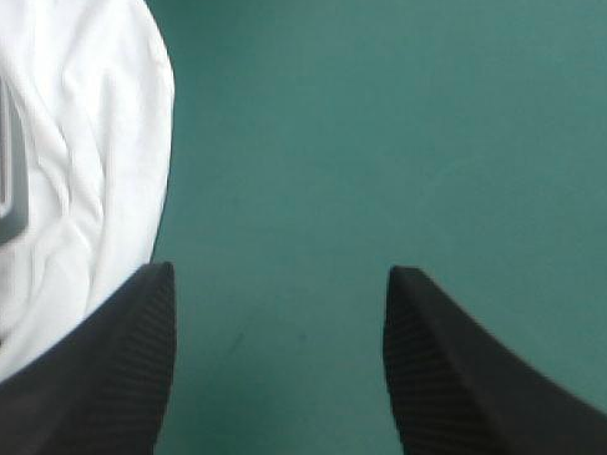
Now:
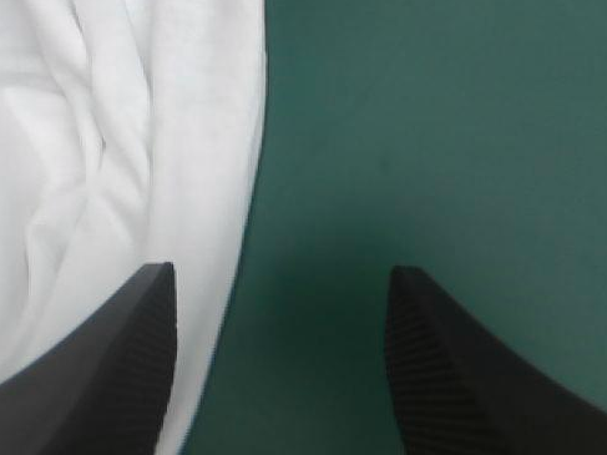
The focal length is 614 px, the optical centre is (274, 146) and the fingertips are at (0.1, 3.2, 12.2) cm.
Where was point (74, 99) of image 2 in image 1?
[55, 175]
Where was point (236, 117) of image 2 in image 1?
[154, 183]
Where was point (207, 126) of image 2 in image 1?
[137, 187]
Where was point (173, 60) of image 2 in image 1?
[119, 152]
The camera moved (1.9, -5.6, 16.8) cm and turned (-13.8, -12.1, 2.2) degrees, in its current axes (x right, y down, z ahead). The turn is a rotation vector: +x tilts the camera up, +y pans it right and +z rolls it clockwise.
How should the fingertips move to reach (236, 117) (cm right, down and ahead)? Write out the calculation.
Match in image 1: (154, 183)
Lens distortion: small
Corrected for the turn = (154, 183) rotated by (13.8, 12.1, -2.2) degrees = (284, 36)
Disparity in y = 36 - 117 = -81 px
Pixels from centre = 36 - 146 = -110 px
Depth = (focal length * move down - pixels from centre * move ahead) / disparity = (614 * (-5.6) - (-110) * 16.8) / (-81) = (-3438.4 - (-1848)) / (-81) = -1590.4 / (-81) = 19.6 cm
Right of the camera = (x - centre x) * depth / focal length = (236 - 274) * 19.6 / 614 = -1.2 cm
Down from the camera = (y - centre y) * depth / focal length = (117 - 146) * 19.6 / 614 = -0.9 cm
Offset = (right, down, depth) - fingertips = (-1.2, -0.9, 19.6) - (0.1, 3.2, 12.2) = (-1.3, -4.1, 7.4) cm
Between the fingers? no
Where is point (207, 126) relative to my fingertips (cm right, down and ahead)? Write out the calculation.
Match in image 1: (137, 187)
Lens distortion: small
Corrected for the turn = (137, 187) rotated by (13.8, 12.1, -2.2) degrees = (267, 41)
Disparity in y = 41 - 126 = -85 px
Pixels from centre = 41 - 146 = -105 px
Depth = (focal length * move down - pixels from centre * move ahead) / disparity = (614 * (-5.6) - (-105) * 16.8) / (-85) = (-3438.4 - (-1764)) / (-85) = -1674.4 / (-85) = 19.7 cm
Right of the camera = (x - centre x) * depth / focal length = (207 - 274) * 19.7 / 614 = -2.1 cm
Down from the camera = (y - centre y) * depth / focal length = (126 - 146) * 19.7 / 614 = -0.6 cm
Offset = (right, down, depth) - fingertips = (-2.1, -0.6, 19.7) - (0.1, 3.2, 12.2) = (-2.2, -3.8, 7.5) cm
Between the fingers? no
